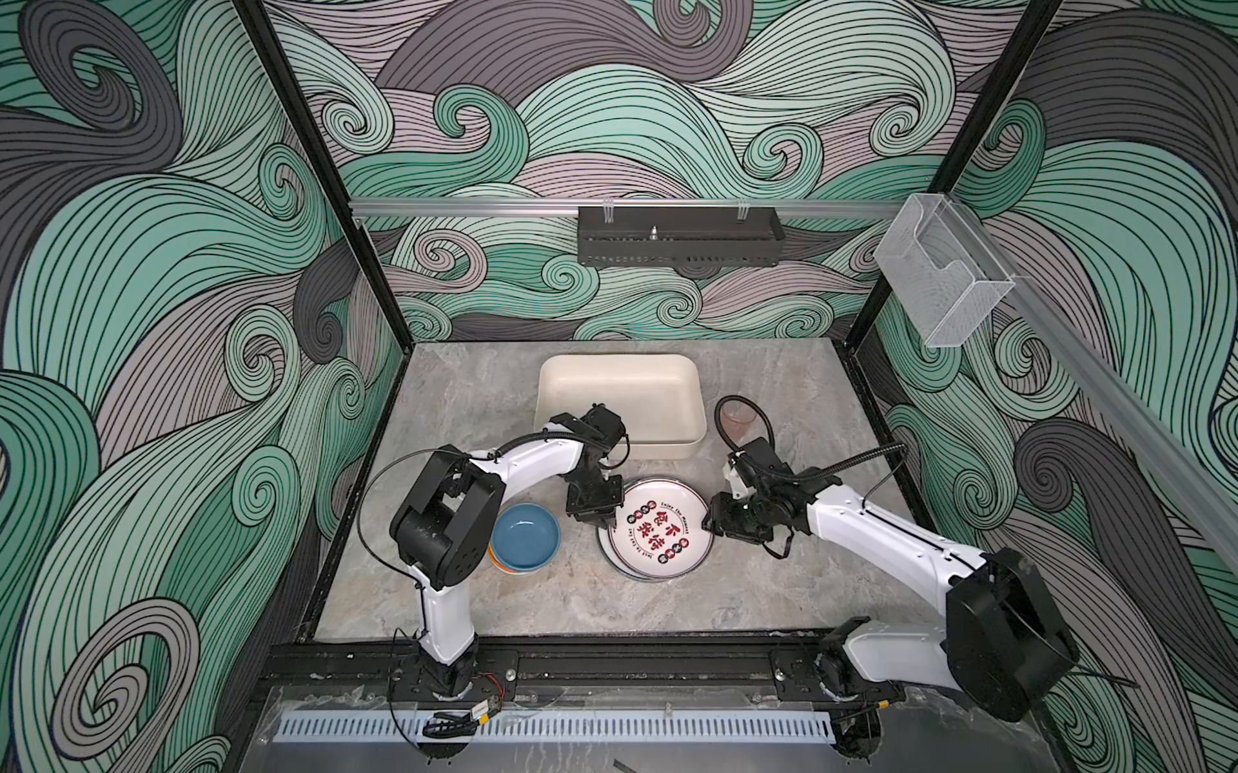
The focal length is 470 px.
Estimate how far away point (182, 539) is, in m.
0.62
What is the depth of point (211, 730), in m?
0.66
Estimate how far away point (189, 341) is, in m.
0.63
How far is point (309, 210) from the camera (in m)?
0.89
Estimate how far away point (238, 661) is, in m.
0.71
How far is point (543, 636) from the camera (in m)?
0.81
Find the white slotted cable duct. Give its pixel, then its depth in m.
(650, 725), 0.710 m
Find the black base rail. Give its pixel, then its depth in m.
(304, 667), 0.762 m
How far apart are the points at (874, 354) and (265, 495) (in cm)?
135.0
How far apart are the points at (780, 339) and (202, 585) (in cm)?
127.3
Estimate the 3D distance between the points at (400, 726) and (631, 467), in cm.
57.9
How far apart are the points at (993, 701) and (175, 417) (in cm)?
96.6
